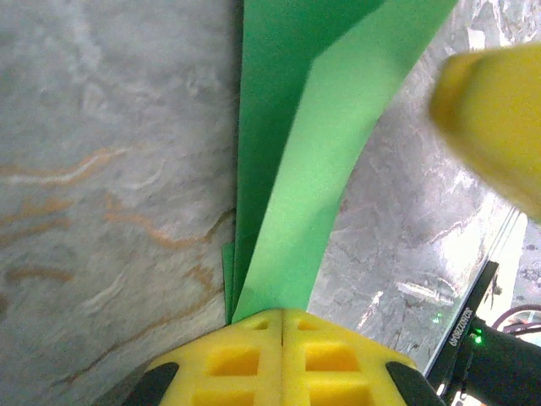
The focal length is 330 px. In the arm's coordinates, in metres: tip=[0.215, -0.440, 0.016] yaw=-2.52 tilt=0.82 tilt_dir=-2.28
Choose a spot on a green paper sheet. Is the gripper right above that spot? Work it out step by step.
Green paper sheet: at (325, 63)
Where the gripper would land: (272, 324)
Offset right in the picture: about 0.006 m
Offset up in the picture: about 0.069 m
Picture right, in the arm's axes = (cos(yaw), sin(yaw)) = (cos(-2.52), sin(-2.52)) = (-0.813, -0.582)
Picture up, in the arm's axes = (-sin(yaw), cos(yaw)) = (0.582, -0.813)
Move = offset right * picture right + offset up * picture up = 0.006 * (-0.813, -0.582) + 0.069 * (0.582, -0.813) = (0.035, -0.060) m
Goal = tip + move = (0.215, -0.440) + (0.035, -0.060) = (0.250, -0.500) m
Distance to move = sqrt(0.035^2 + (-0.060)^2) = 0.069 m
Lined up (within 0.02 m)? 0.069 >= 0.02, so no
